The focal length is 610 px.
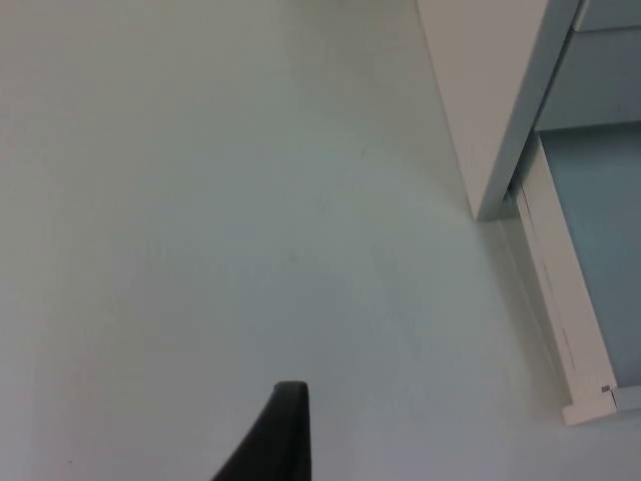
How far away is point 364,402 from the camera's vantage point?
1.266 feet

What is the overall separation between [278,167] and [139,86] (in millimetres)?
151

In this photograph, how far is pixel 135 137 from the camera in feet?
1.640

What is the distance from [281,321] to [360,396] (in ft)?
0.240

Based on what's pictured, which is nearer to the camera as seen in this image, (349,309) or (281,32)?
(349,309)

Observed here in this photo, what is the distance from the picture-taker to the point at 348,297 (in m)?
0.423

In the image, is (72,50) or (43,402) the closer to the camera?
(43,402)

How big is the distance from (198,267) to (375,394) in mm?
153

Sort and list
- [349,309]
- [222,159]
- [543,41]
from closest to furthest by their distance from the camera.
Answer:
[543,41] < [349,309] < [222,159]

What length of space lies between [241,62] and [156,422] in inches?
12.37

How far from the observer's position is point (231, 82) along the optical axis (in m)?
0.528

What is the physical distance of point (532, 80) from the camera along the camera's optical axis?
1.064 feet

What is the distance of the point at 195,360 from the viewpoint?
40.3cm

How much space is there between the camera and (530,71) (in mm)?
319

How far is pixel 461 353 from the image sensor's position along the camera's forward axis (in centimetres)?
40.0

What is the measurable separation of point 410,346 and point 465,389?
43 millimetres

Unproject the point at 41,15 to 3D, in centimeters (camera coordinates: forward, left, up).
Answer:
(57.8, 26.4, 22.0)

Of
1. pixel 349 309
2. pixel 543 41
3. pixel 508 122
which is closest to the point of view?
pixel 543 41

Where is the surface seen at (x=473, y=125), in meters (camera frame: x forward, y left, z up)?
(0.426, -0.103, 0.087)

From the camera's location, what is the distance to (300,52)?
1.783 feet

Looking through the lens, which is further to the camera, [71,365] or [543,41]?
[71,365]

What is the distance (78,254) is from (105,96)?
6.05 inches

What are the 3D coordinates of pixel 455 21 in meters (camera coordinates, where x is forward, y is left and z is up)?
(0.442, -0.093, 0.164)
